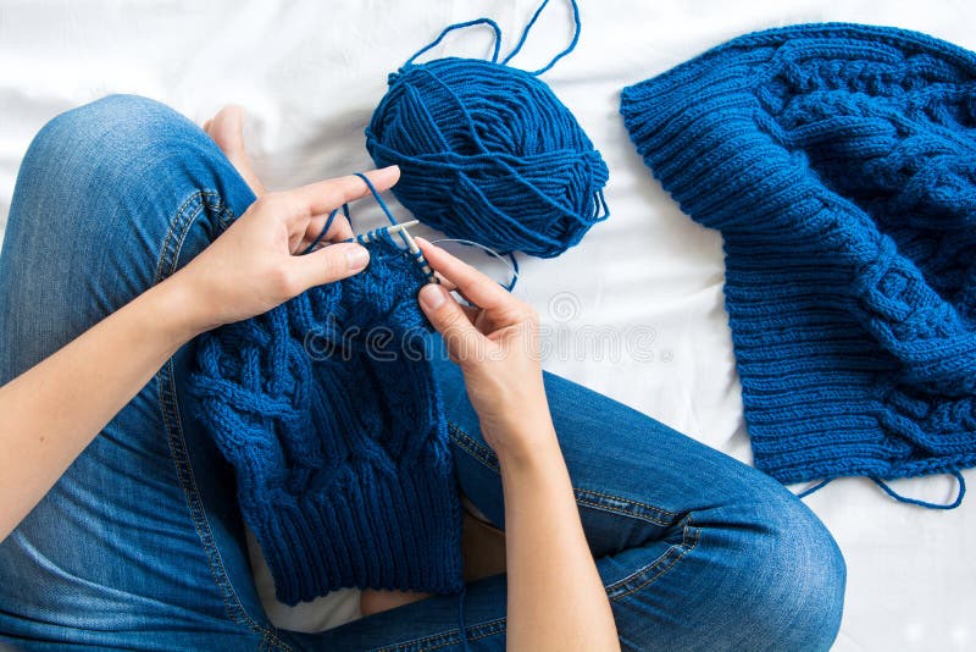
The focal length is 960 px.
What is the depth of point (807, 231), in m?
0.72
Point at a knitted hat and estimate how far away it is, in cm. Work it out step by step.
Pixel: (337, 435)
Endpoints: (308, 292), (370, 585)
Size in pixels = sqrt((370 - 308)^2 + (585 - 292)^2) = 299 px
Actual size: about 20.0 cm
Depth = focal length * actual size / size in pixels = 960 * 20.0 / 299 = 64.2 cm
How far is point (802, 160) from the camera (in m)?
0.73
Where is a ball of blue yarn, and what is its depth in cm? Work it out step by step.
Pixel: (488, 154)
Endpoints: (388, 90), (598, 220)
Size in pixels = sqrt((598 - 388)^2 + (220 - 90)^2) = 247 px
Actual size: about 17.4 cm
Depth = focal length * actual size / size in pixels = 960 * 17.4 / 247 = 67.6 cm
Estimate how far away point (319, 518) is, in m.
0.66
